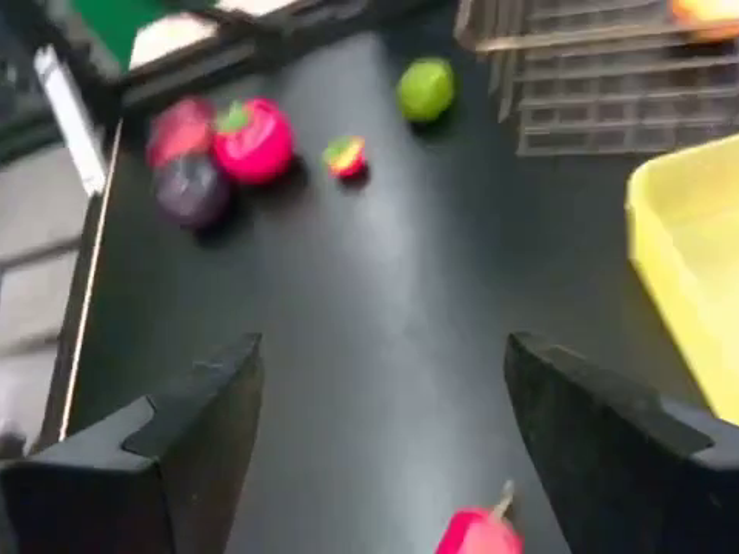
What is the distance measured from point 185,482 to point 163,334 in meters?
0.381

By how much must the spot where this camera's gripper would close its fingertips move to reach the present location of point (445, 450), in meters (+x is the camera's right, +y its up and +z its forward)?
(0.040, -0.088, 0.197)

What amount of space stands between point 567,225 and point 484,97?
151 mm

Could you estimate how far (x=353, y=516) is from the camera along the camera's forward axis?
302 mm

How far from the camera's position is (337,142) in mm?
429

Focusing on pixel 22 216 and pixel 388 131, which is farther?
pixel 22 216

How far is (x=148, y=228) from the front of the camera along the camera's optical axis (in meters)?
0.484

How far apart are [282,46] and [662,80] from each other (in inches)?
14.75

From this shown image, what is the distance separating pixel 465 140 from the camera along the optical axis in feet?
1.384

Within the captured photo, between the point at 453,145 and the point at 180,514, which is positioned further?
the point at 453,145

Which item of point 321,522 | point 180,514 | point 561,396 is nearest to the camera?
point 180,514

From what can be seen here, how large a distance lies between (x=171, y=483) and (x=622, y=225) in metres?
0.353

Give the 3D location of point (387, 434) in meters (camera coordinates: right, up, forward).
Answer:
(0.011, -0.101, 0.321)

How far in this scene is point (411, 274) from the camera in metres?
0.374

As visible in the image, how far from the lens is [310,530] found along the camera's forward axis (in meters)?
0.305

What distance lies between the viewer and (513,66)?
445 mm

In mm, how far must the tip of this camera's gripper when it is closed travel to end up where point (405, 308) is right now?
253

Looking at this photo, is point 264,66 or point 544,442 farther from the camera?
point 264,66

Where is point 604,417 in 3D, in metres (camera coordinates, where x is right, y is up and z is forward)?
(0.035, -0.021, 0.075)

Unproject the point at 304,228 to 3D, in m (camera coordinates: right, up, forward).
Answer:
(-0.056, 0.042, 0.426)

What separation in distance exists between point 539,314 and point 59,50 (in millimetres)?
546

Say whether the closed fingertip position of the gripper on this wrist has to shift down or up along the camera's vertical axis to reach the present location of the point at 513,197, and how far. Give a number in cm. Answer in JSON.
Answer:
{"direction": "up", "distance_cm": 7.7}

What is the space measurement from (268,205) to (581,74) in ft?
0.943

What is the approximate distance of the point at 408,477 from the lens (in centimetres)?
30.5

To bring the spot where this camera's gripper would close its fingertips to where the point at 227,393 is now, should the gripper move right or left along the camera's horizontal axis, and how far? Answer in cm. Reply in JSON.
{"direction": "left", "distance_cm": 2.9}

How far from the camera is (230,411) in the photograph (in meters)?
0.080

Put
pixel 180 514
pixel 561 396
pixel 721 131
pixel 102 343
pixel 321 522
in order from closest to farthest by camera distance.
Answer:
pixel 180 514 → pixel 561 396 → pixel 321 522 → pixel 721 131 → pixel 102 343
